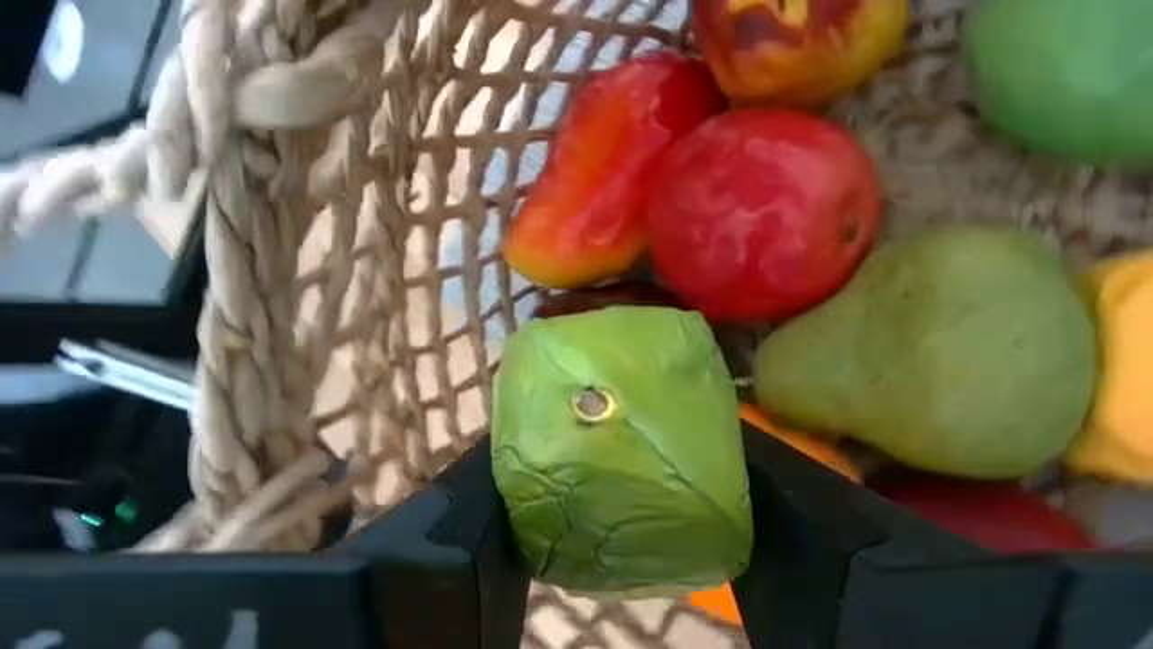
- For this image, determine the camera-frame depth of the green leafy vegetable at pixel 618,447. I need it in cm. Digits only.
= 7.1
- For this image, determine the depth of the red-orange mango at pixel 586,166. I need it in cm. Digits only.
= 23.0
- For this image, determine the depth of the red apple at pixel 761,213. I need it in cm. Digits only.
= 18.7
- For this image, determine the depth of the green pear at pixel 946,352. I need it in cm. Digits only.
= 16.0
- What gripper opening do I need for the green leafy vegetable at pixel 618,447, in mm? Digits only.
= 32
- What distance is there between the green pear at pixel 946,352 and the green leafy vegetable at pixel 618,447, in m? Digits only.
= 0.133
